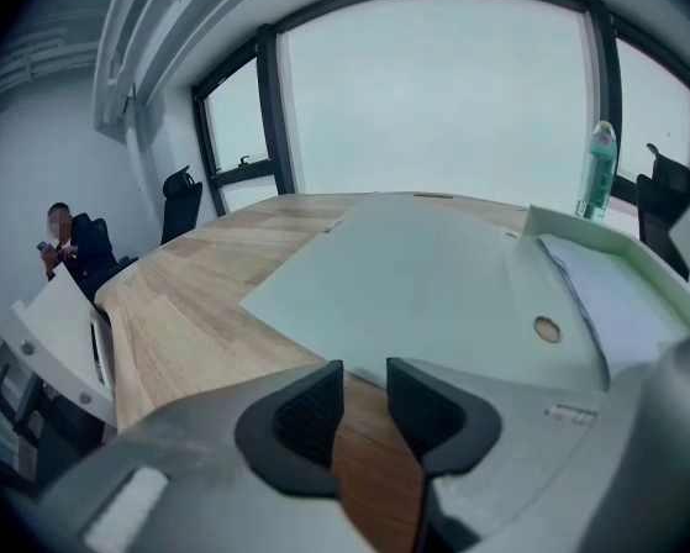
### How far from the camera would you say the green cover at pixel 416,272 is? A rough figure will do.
17 centimetres.

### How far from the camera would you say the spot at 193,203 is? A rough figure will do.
84 centimetres.

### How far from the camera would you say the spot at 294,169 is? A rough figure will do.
103 centimetres.

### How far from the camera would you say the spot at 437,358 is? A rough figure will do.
11 centimetres.

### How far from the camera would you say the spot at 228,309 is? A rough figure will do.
18 centimetres.

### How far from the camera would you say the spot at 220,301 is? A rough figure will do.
19 centimetres.

